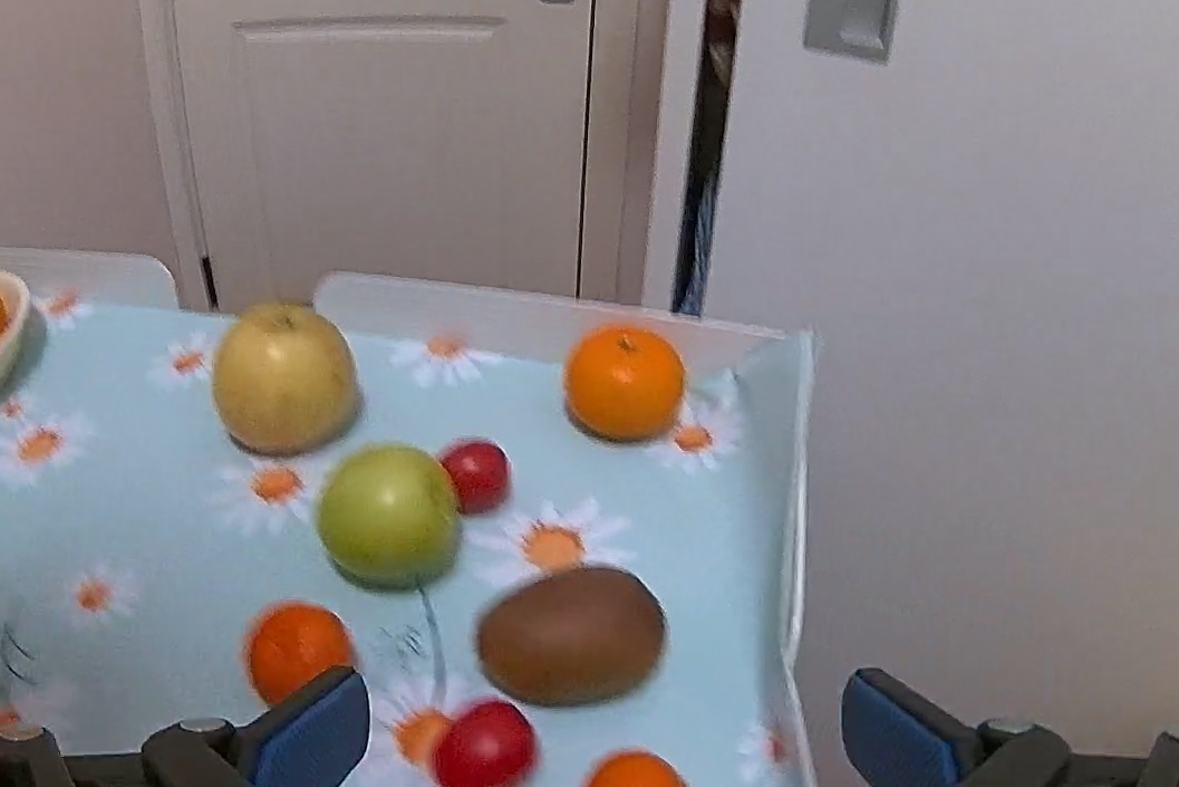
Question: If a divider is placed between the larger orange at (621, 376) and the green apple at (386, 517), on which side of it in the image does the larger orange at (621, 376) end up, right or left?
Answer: Right

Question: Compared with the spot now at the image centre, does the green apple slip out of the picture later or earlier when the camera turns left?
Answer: Later

